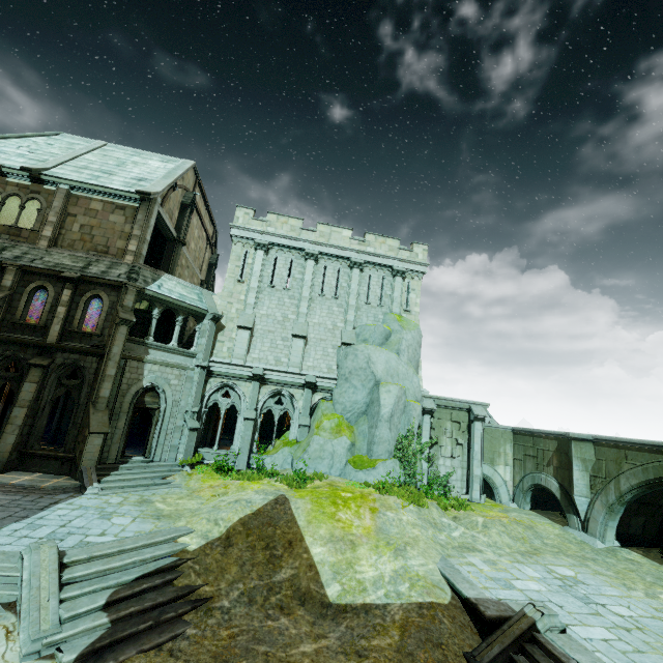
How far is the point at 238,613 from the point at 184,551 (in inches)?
103

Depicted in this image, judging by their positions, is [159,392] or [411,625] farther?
[159,392]

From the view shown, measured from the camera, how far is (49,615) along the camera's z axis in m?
7.02

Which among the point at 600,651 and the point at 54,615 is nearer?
the point at 54,615

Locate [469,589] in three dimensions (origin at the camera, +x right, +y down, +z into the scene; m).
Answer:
(3.99, 7.46, 9.57)

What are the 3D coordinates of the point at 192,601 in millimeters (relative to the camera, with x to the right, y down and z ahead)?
(-3619, 7009, 8609)

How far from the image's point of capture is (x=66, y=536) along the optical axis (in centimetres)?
965

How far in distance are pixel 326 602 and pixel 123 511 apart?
7972 mm

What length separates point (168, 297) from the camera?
18.2 metres

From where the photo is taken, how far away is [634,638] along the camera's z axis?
8.26m

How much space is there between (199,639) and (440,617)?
6166mm

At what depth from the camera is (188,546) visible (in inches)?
404

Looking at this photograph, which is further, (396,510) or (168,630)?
(396,510)

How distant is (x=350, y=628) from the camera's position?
8.60 m

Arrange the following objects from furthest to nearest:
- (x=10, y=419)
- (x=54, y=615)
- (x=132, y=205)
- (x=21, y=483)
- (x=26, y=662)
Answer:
(x=132, y=205) > (x=10, y=419) > (x=21, y=483) > (x=54, y=615) > (x=26, y=662)

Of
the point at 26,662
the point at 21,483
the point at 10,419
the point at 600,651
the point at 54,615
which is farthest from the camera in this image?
the point at 10,419

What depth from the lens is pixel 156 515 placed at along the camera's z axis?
12.1m

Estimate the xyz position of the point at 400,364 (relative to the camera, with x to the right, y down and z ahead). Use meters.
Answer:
(4.27, 2.02, 20.56)

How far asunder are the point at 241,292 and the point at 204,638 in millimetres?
17126

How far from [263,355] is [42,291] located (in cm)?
1275

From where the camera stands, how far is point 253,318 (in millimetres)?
20859

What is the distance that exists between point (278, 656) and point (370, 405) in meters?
12.6

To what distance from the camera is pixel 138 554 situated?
367 inches
